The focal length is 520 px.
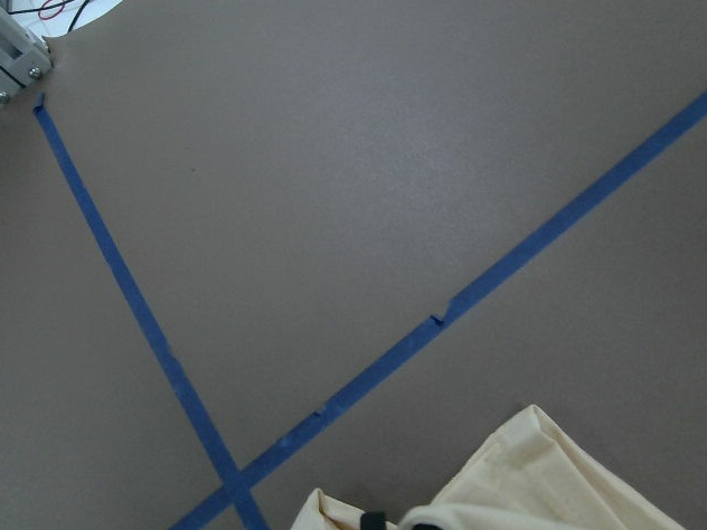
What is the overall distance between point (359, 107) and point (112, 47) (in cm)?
23.8

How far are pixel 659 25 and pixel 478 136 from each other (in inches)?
4.68

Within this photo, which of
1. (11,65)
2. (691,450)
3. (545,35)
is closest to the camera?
(691,450)

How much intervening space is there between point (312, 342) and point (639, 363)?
152 mm

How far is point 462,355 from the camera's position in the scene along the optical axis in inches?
9.66

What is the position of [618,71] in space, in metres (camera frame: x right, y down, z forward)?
(0.146, -0.107, 0.284)

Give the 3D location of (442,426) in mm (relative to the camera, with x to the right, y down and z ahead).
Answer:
(40, 73, 235)

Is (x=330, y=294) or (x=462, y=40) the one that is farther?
(x=462, y=40)

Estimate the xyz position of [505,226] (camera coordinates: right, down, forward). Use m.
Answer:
(0.078, -0.020, 0.266)

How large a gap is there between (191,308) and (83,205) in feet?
0.426

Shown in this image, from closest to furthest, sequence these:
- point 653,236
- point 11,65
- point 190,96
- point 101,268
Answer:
1. point 653,236
2. point 101,268
3. point 190,96
4. point 11,65

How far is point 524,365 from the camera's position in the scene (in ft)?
0.775

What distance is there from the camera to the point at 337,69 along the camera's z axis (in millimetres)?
344

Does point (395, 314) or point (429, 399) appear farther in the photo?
point (395, 314)

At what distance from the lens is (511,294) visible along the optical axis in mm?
251

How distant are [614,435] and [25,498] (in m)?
0.300

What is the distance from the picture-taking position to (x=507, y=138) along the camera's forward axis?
0.941ft

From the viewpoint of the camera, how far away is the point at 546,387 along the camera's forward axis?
0.230 meters

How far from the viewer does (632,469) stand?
0.685ft

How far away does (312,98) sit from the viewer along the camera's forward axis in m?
0.339

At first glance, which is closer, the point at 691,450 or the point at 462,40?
the point at 691,450

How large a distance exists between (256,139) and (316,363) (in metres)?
0.159

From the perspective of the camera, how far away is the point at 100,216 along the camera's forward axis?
1.151ft
